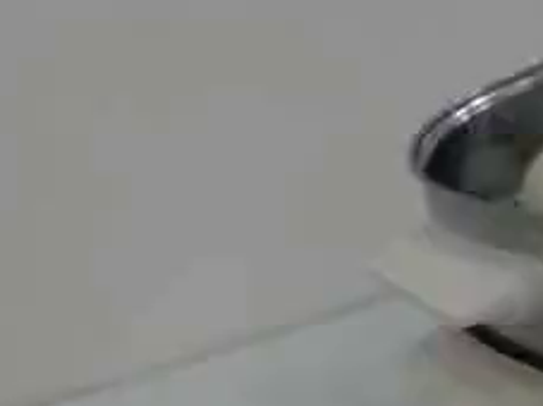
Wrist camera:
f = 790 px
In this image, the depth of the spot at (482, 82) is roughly 29 in.
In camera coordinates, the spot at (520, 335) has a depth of 14 in.
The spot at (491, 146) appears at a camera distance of 20 in.
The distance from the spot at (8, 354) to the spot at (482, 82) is 19 in.
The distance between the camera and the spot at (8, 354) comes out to 28 in.
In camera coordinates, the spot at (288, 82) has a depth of 28 in.
